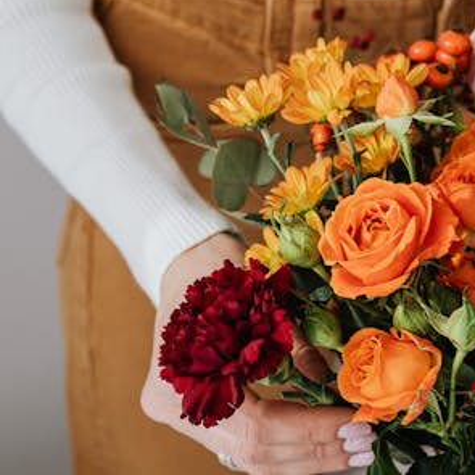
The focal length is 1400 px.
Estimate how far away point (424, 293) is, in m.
0.62
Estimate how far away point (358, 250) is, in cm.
57.8
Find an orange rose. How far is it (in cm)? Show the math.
Location: (384, 237)
Edge pixels: (332, 266), (443, 203)
Size in pixels = sqrt((443 - 332)**2 + (266 - 203)**2) = 128 px
Physical size ~ 5.3 cm
Distance from the camera = focal length * physical size / size in pixels = 1400 * 5.3 / 128 = 58.0 cm
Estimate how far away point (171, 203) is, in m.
0.83
